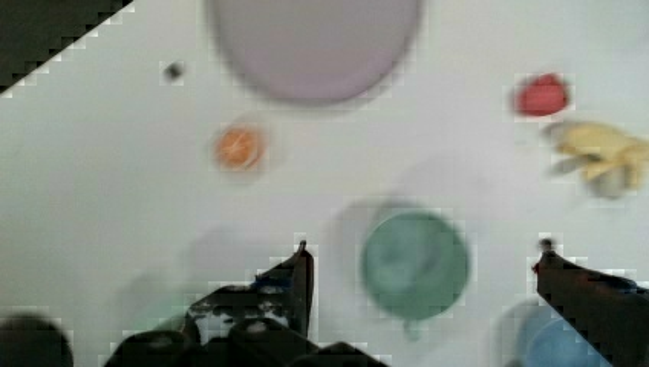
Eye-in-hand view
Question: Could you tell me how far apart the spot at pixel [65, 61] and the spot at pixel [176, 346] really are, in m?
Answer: 0.579 m

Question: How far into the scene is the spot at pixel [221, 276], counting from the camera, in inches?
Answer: 22.1 in

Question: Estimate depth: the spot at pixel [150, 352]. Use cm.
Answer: 9.3 cm

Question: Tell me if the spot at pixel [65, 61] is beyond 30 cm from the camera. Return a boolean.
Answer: true

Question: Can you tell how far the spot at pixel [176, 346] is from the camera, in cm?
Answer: 9.4 cm

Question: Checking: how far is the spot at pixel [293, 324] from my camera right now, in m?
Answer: 0.112 m

